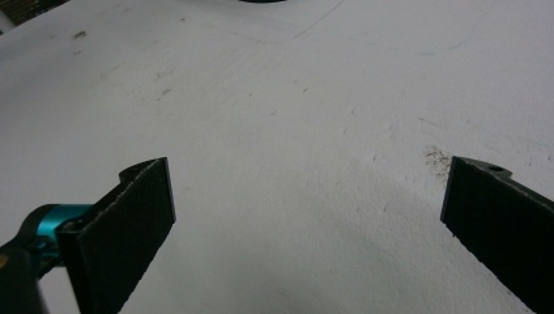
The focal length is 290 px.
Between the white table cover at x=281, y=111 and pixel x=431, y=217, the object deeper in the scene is the white table cover at x=281, y=111.
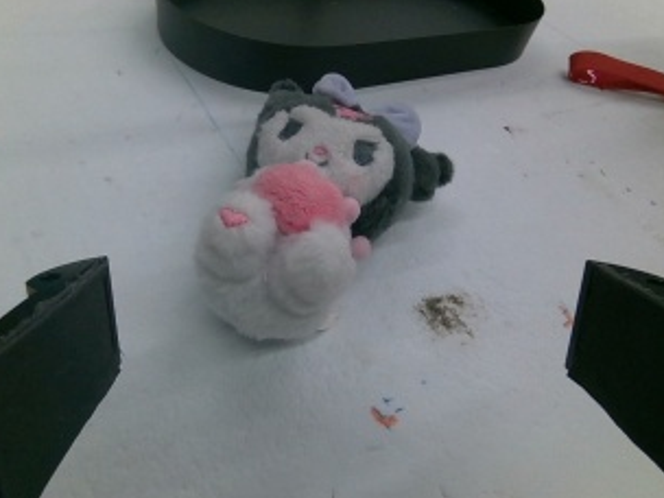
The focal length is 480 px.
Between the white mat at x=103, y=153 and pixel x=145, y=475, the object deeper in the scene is the white mat at x=103, y=153.
